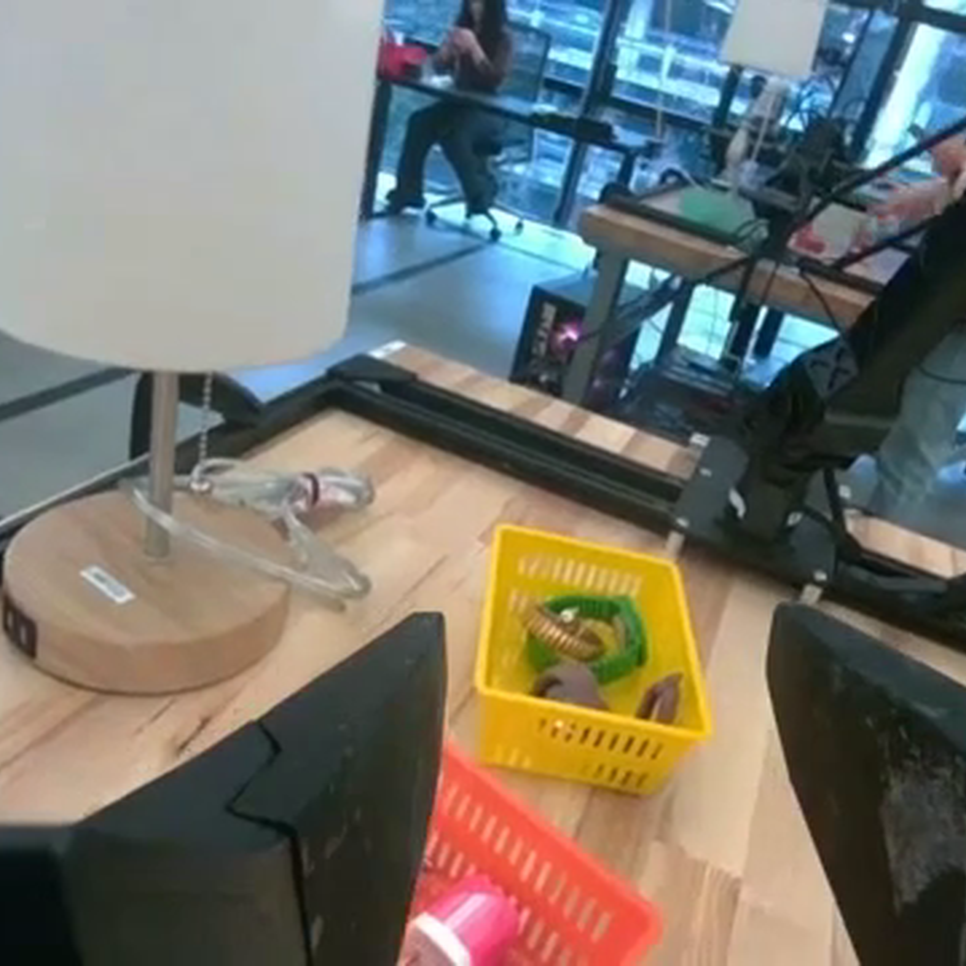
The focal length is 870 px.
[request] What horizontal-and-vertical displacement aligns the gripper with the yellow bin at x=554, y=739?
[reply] 0.4 centimetres to the left, 19.7 centimetres down.
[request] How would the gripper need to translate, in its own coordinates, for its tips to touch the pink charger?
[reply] 3.8 centimetres to the left, 20.1 centimetres down, 14.5 centimetres forward.
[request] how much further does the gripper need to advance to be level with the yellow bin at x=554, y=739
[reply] 25.3 centimetres.
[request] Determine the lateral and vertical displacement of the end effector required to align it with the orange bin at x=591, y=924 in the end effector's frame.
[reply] 0.9 centimetres to the right, 20.6 centimetres down.
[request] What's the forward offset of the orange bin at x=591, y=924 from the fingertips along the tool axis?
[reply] 15.1 centimetres.
